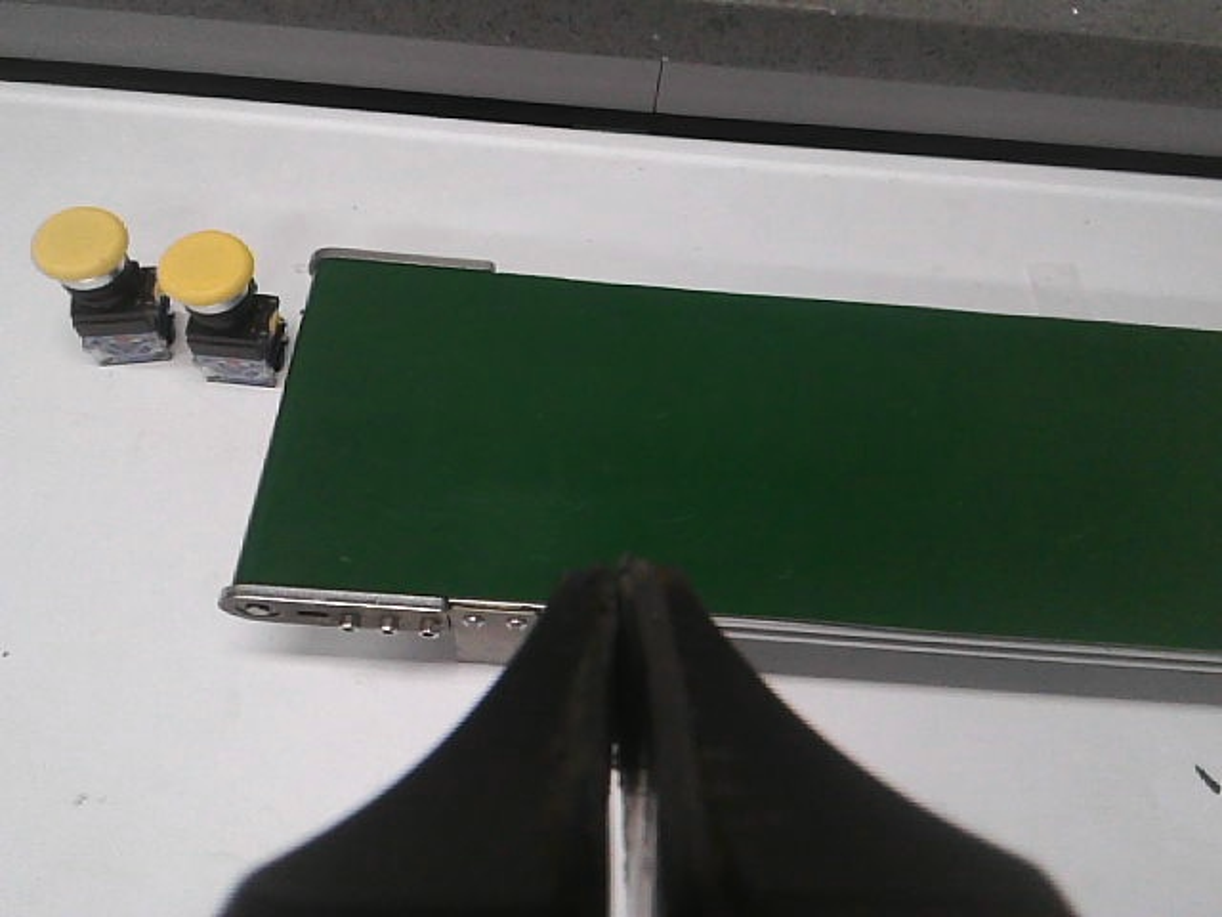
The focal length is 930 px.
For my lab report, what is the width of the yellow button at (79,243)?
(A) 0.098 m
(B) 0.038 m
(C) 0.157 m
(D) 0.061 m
(B)
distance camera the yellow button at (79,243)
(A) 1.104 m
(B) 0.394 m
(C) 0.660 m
(B)
